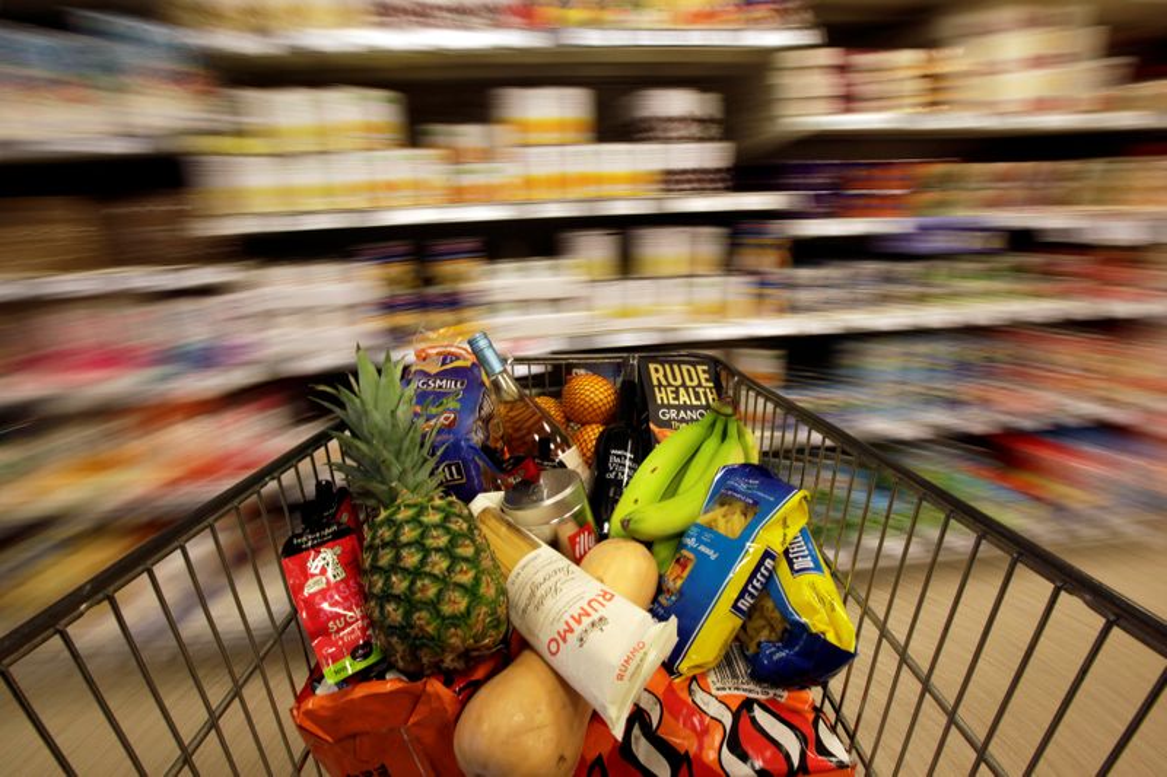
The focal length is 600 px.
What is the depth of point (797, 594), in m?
0.55
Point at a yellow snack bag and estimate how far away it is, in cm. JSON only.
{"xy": [727, 561], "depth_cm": 55.5}
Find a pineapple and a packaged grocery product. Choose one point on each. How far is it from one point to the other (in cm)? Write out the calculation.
Pineapple: pixel (415, 531), depth ≈ 51.4 cm
Packaged grocery product: pixel (576, 621), depth ≈ 48.5 cm
Gap in the image plane ≈ 15.4 cm
Depth gap = 51.4 − 48.5 = 2.9 cm
Distance = √(gap in the image plane² + depth gap²) = √(15.4² + 2.9²) = 15.7 cm
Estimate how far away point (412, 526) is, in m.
0.52
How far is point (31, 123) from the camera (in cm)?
74.6
